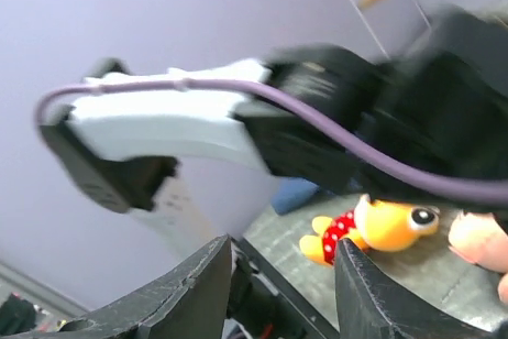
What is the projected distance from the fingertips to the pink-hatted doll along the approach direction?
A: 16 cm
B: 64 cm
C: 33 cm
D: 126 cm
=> A: 16 cm
